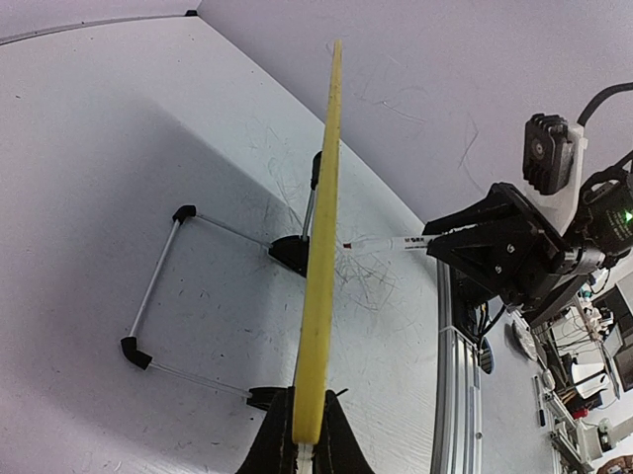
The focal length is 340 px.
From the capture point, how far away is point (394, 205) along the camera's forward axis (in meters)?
0.64

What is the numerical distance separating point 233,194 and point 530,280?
30.2 cm

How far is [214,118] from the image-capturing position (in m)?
0.42

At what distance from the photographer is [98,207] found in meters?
0.24

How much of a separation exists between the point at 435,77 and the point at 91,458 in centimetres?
71.1

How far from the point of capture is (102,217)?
0.791 ft

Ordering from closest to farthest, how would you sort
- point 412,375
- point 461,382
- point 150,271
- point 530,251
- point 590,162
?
point 530,251 → point 150,271 → point 412,375 → point 461,382 → point 590,162

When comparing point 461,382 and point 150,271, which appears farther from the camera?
point 461,382

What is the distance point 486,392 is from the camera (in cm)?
48.3

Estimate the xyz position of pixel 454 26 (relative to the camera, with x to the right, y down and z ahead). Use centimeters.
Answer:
(27.0, -37.7, 50.0)

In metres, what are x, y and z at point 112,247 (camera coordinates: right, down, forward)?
(-0.154, 0.013, 0.235)

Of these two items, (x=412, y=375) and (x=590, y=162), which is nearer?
(x=412, y=375)

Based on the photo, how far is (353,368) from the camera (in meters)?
0.33

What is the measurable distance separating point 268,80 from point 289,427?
634 millimetres

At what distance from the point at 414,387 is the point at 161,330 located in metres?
0.31

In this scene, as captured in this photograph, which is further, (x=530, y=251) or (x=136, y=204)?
(x=136, y=204)

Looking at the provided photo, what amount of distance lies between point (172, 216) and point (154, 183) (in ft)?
0.13

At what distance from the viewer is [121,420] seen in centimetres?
17.0

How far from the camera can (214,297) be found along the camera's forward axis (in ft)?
0.90

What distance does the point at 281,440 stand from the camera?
2.56 inches

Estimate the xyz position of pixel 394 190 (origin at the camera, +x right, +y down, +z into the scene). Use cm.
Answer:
(18.9, -9.0, 71.7)

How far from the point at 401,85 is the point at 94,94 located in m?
0.53

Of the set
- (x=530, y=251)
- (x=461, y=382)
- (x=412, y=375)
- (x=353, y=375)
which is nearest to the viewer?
(x=530, y=251)
